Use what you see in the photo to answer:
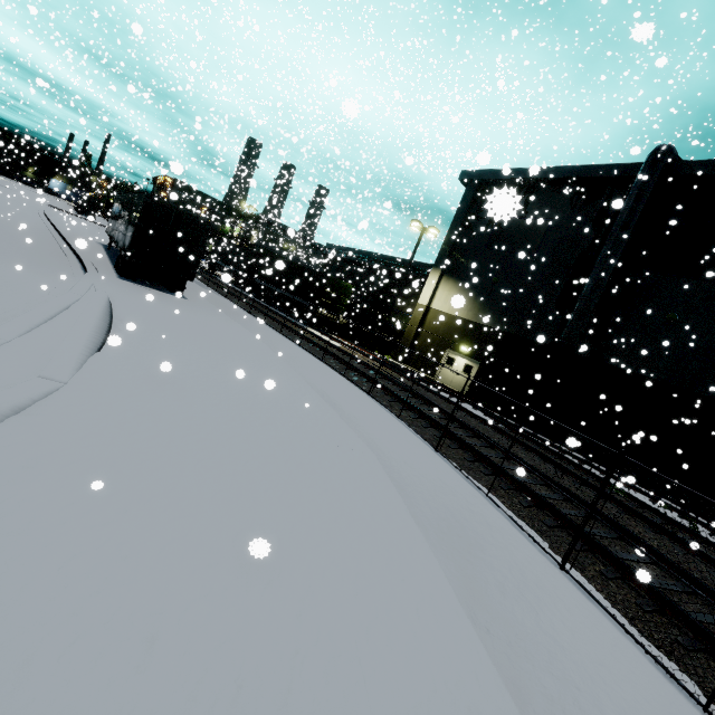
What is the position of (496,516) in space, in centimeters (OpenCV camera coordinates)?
(265, 303, 681)

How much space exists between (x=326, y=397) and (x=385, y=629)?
7489 mm

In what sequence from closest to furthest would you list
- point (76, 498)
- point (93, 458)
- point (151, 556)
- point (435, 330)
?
point (151, 556) → point (76, 498) → point (93, 458) → point (435, 330)

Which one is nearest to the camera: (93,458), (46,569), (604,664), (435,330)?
(46,569)

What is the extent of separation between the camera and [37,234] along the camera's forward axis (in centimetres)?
1984

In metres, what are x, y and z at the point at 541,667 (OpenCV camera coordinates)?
(1.92, 3.25, 3.74)

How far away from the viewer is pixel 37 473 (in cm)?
322

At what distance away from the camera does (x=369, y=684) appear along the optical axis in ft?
8.38

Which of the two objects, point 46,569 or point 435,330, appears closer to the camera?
point 46,569

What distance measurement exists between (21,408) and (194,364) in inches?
154

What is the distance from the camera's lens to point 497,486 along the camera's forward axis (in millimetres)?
8344

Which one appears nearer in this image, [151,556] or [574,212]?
[151,556]

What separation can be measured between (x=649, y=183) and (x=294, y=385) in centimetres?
2097

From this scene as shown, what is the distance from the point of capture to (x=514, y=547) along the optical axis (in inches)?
231

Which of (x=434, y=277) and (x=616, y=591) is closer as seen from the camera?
(x=616, y=591)

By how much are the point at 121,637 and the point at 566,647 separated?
14.8 ft

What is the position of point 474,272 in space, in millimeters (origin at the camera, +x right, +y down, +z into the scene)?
(8649, -6331, 26484)

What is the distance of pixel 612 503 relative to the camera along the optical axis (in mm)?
10977

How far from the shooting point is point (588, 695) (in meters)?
3.48

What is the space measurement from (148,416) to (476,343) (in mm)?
23256

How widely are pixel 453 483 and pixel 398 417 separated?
3621 mm

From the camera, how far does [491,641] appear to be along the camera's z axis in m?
4.04

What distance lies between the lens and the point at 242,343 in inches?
473
